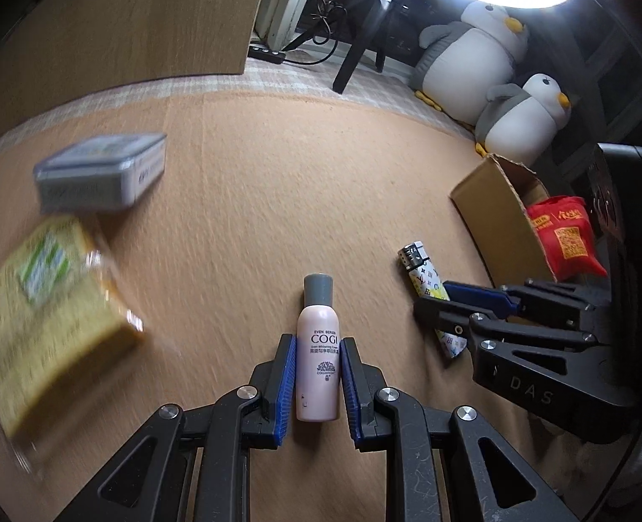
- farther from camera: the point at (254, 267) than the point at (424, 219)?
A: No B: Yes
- A
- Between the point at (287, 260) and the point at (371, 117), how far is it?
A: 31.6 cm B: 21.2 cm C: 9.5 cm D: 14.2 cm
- B
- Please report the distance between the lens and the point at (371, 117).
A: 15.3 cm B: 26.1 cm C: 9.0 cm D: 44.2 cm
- B
